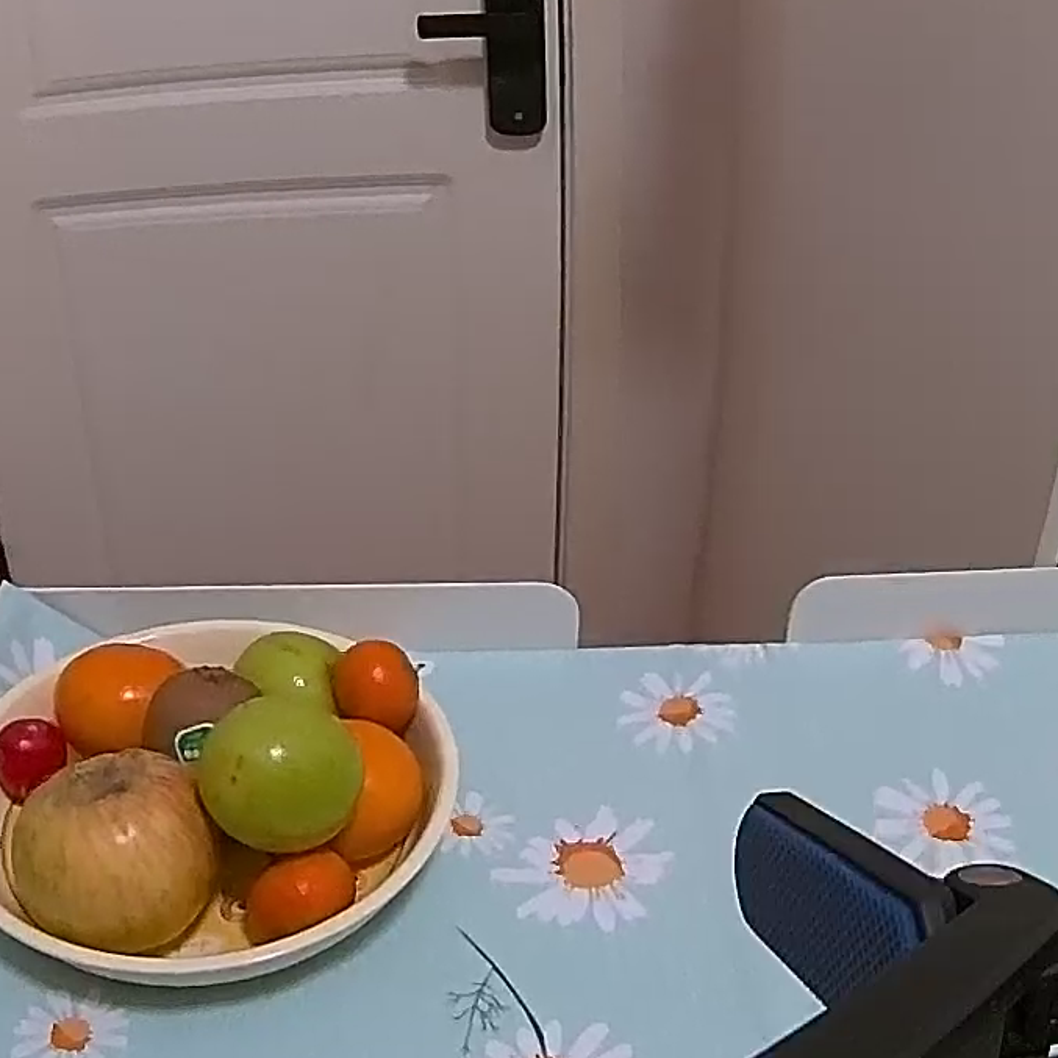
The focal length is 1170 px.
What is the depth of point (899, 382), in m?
0.801
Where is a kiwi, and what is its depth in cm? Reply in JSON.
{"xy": [180, 699], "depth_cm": 43.1}
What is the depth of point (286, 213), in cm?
131.6
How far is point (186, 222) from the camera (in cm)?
132.6
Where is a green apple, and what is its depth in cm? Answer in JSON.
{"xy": [283, 769], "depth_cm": 37.0}
